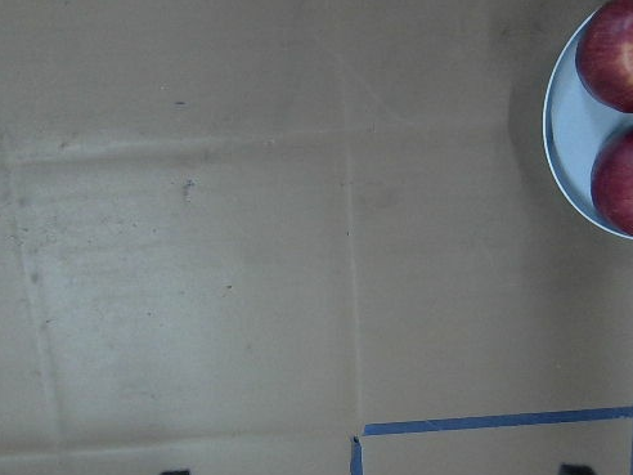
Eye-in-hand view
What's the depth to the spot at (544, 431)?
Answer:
about 19 in
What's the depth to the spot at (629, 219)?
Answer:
about 16 in
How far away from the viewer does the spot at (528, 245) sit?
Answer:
about 18 in
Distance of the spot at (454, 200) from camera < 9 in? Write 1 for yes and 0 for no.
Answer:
0
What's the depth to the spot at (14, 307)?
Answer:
about 18 in
